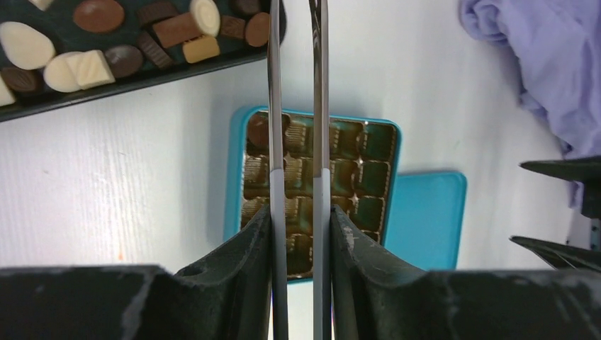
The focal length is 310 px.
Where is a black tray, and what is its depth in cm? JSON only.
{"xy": [142, 75], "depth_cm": 26.8}
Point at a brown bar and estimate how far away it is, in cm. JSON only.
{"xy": [177, 30], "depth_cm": 27.2}
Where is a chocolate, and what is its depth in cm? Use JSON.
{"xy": [125, 61], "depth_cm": 26.0}
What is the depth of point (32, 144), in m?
0.26
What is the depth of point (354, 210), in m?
0.36
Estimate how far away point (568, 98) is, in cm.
47.0
